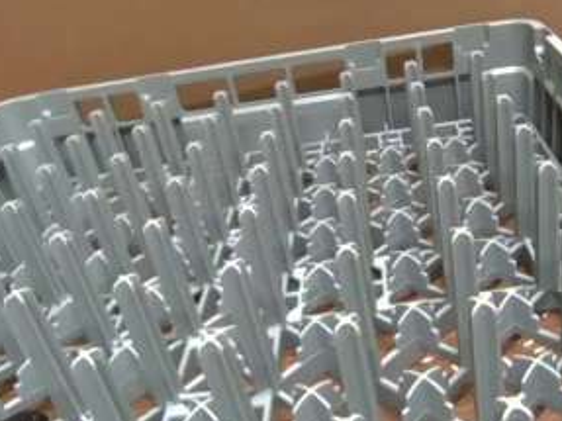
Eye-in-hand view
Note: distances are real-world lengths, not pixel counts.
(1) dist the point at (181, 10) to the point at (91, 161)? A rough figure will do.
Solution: around 0.16m
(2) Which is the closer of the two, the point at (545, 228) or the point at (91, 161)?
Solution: the point at (545, 228)
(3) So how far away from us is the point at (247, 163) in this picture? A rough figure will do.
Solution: around 0.56m
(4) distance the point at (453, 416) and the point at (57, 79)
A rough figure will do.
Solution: around 0.51m
